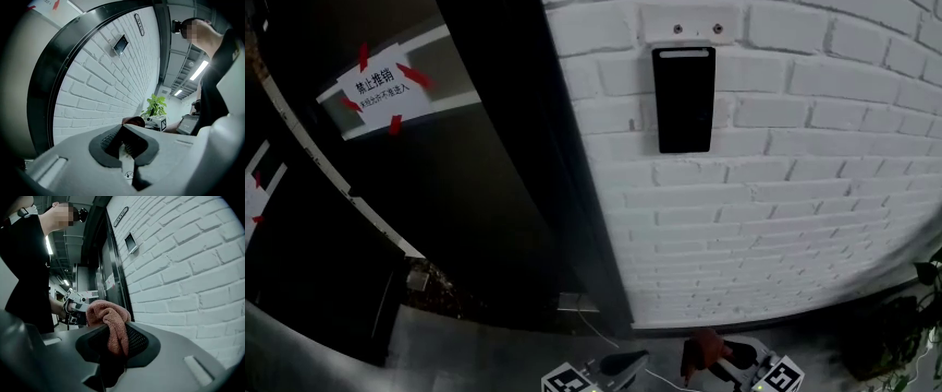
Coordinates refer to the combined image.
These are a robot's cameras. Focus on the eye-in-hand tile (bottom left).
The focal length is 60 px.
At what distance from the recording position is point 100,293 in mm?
2039

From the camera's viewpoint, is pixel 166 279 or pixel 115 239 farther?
pixel 115 239

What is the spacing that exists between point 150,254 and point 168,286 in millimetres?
178

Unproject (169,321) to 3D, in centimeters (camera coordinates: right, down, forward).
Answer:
(21.2, 12.7, 22.9)

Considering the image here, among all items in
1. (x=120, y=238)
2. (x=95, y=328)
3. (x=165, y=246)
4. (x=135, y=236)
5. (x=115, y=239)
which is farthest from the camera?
(x=115, y=239)

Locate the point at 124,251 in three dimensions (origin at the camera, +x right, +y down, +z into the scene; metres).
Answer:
(0.013, -0.325, 0.419)

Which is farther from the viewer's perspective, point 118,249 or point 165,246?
point 118,249

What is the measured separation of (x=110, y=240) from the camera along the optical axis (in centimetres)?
49.5

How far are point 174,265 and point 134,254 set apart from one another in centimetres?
24.2

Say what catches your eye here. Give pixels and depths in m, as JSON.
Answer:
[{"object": "reddish terry cloth", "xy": [110, 319], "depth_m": 0.091}]

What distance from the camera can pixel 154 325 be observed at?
29.1 cm

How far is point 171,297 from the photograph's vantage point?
221 mm

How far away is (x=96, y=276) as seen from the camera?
2099mm

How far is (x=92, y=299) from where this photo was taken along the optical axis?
1899 mm

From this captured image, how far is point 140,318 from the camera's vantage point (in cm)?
36.8

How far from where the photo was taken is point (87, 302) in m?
1.80

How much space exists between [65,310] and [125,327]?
0.896 ft

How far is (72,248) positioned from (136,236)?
2445 millimetres
